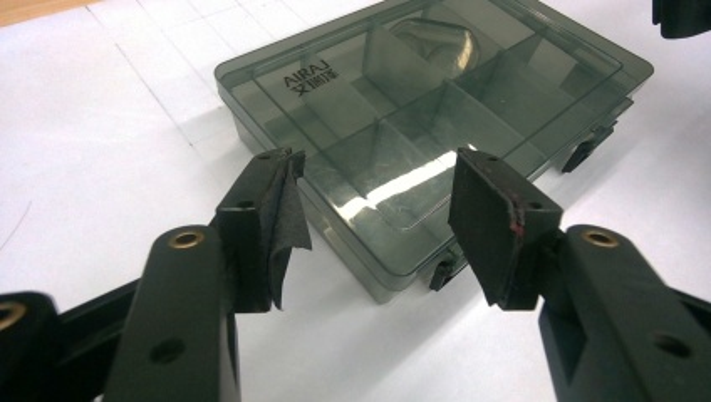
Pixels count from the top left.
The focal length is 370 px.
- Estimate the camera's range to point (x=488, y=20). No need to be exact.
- about 23 cm
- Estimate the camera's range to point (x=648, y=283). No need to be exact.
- about 6 cm
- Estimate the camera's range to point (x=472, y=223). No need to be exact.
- about 10 cm
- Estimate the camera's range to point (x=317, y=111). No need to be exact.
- about 17 cm
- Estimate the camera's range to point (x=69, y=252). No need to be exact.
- about 17 cm
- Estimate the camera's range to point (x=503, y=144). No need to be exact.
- about 17 cm
